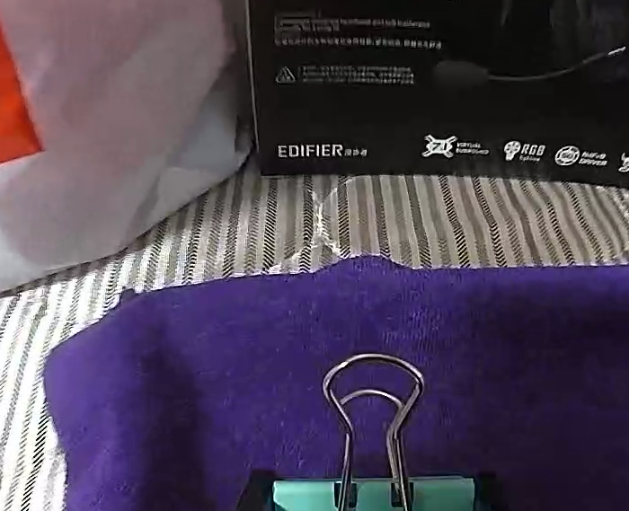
Find the distance between the point at (x=350, y=182) and the camera.
[1] 254 millimetres [2] 177 millimetres
=> 1
Find the distance between the point at (x=295, y=84) and the camera.
[1] 139 millimetres [2] 220 millimetres [3] 88 millimetres
=> 2
Find the distance between the point at (x=468, y=366) and the camera.
[1] 167 millimetres [2] 108 millimetres
=> 1
Find the distance between the point at (x=463, y=448) and the camera.
[1] 47 millimetres [2] 86 millimetres [3] 156 millimetres [4] 26 millimetres
=> 3
Find the distance between the point at (x=75, y=129) and the camera.
[1] 295 millimetres [2] 160 millimetres [3] 86 millimetres
=> 2
